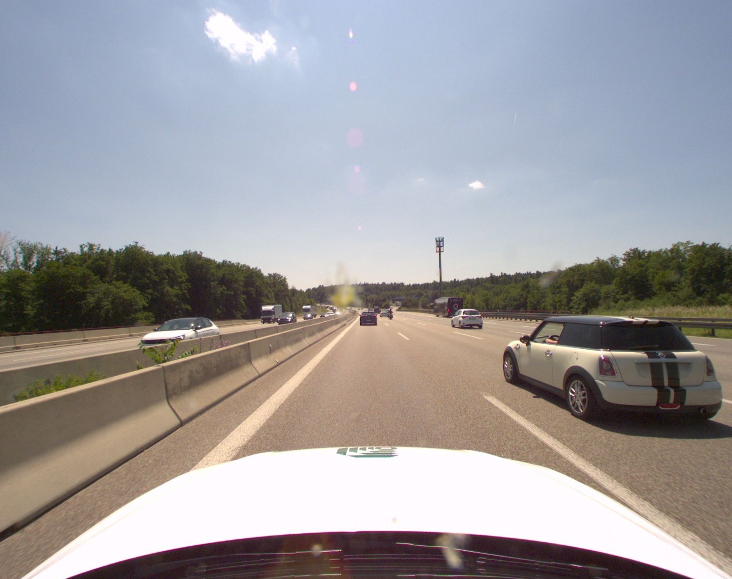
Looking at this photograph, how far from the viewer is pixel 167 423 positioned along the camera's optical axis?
449 centimetres

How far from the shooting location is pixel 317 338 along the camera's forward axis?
17643 millimetres

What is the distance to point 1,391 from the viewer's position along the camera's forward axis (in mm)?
4453

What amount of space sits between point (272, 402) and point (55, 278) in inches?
3411

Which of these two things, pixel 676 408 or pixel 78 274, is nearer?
pixel 676 408

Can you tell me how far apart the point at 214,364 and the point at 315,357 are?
221 inches

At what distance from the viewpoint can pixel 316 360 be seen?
10994mm

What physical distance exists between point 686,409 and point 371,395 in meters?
4.22

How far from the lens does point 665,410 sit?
3637 millimetres

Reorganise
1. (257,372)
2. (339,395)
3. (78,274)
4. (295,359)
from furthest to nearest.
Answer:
(78,274) > (295,359) > (257,372) > (339,395)

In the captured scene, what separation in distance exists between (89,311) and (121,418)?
279ft

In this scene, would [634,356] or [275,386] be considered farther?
[275,386]

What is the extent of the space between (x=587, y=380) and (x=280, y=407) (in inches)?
175

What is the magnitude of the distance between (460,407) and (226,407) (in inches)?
144

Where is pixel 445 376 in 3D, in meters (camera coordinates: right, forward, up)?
(1.76, 8.20, -1.92)

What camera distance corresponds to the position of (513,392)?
6.58 metres

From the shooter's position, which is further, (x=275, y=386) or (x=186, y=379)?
(x=275, y=386)

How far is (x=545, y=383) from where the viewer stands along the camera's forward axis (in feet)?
19.7

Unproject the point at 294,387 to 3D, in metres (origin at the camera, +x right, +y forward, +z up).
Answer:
(-1.39, 7.14, -1.90)

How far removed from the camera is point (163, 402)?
4.70m

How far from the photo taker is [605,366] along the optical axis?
4.54 metres

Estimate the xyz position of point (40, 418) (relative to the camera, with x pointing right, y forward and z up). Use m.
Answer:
(-2.66, 2.95, -1.04)

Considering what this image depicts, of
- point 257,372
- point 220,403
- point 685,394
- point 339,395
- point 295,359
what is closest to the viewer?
point 685,394
